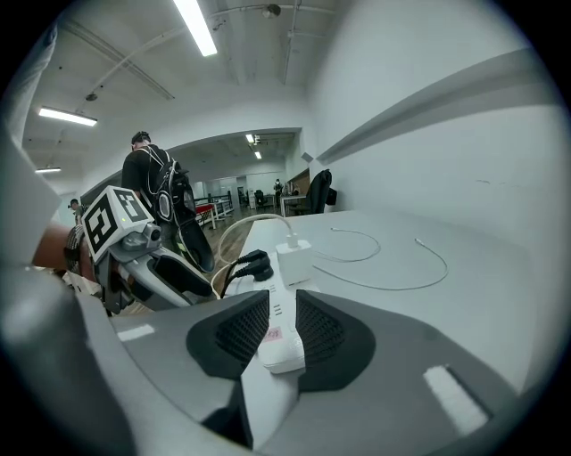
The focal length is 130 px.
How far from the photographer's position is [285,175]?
5.079m

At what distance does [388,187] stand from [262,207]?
4584mm

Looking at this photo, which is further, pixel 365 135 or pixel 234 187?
pixel 234 187

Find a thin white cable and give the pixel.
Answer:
(446, 266)

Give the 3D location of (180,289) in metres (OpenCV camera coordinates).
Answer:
(-0.172, 0.106, 0.173)

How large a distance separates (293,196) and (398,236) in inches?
148.82

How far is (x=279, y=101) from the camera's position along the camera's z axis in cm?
217.1

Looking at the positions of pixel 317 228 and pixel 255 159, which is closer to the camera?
pixel 317 228

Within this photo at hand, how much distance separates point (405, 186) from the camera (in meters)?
0.833

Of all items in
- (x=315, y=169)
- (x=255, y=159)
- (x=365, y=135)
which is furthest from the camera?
(x=255, y=159)

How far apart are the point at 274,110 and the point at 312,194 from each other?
6.531ft

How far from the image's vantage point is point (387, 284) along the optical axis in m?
0.201

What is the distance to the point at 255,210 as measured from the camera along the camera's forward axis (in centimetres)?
513.6

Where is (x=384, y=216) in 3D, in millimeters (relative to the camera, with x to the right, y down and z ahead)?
(581, -49, 690)

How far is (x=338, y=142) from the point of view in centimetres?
154.6

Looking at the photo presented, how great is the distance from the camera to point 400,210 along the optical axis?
0.923m

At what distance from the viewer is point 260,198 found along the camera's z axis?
507.4 centimetres

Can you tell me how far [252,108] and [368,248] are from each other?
10.391ft
